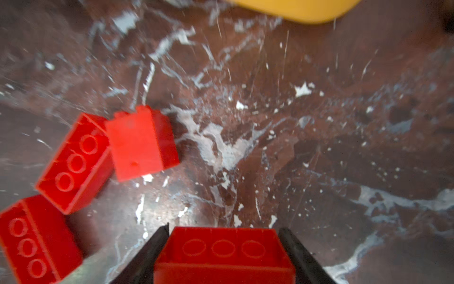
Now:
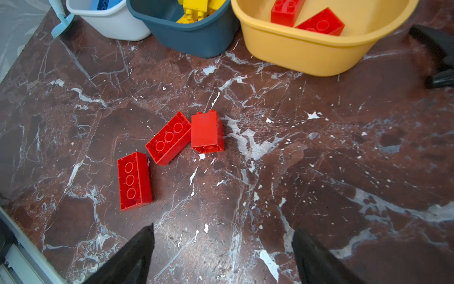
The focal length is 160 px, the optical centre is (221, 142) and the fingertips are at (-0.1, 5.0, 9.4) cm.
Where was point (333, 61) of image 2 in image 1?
out of view
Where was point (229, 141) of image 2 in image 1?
[184, 148]
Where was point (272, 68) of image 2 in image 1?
[235, 12]
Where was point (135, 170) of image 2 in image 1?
[31, 231]
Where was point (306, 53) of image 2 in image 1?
out of view
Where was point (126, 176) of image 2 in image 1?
[19, 242]
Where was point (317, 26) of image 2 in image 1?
out of view
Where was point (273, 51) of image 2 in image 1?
out of view
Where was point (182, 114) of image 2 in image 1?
[91, 118]
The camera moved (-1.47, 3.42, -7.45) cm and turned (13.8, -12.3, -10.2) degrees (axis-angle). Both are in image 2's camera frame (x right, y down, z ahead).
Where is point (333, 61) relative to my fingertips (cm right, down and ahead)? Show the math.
Match in image 1: out of view, so can't triangulate
Depth by eye ≈ 15.8 cm
Right of the camera ≈ 11.2 cm
Down from the camera ≈ -7.6 cm
From the fingertips = (right, down, depth) - fingertips = (11.2, -7.6, 15.8) - (-0.1, 5.0, 9.4) = (11.3, -12.6, 6.4) cm
Is that point where the fingertips would close? no
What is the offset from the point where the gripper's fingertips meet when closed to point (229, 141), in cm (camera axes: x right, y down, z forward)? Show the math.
Match in image 1: (184, 148)
Lens distortion: small
With the camera's turn undone = (184, 148) rotated by (-13.8, 12.3, 10.2) degrees = (214, 183)
Disparity in y = 183 - 141 = 42 px
Pixels from centre = 183 - 142 = 41 px
Depth = (focal length · move down - pixels from centre · move ahead) / disparity = (160 · 3.42 - 41 · (-7.45)) / 42 = (547.2 - (-305.45)) / 42 = 852.65 / 42 = 20.3 cm
Right of the camera = (x - centre x) · depth / focal length = (229 - 221) · 20.3 / 160 = 1.0 cm
Down from the camera = (y - centre y) · depth / focal length = (141 - 142) · 20.3 / 160 = -0.1 cm
From the fingertips = (right, down, depth) - fingertips = (1.0, -0.1, 20.3) - (-0.1, 5.0, 9.4) = (1.1, -5.1, 10.9) cm
Is that point where the fingertips would close? no
